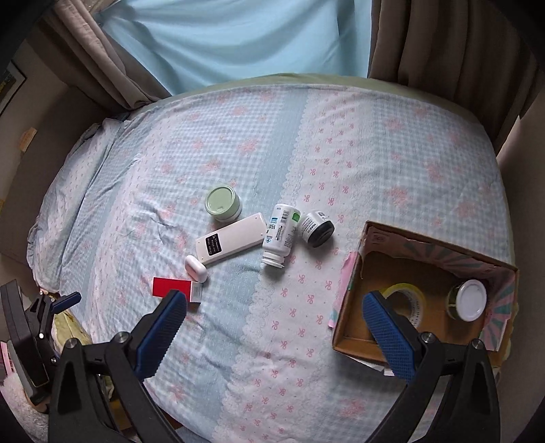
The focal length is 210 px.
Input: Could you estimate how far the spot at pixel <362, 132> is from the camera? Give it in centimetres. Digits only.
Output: 41.6
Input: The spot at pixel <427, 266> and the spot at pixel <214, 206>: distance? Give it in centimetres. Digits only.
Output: 42.4
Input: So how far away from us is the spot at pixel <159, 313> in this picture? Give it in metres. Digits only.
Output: 0.085
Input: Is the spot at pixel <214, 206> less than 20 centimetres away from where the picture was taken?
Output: no
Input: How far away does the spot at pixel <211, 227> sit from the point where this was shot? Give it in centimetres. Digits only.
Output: 44.2
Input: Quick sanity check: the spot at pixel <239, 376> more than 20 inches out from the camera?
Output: no
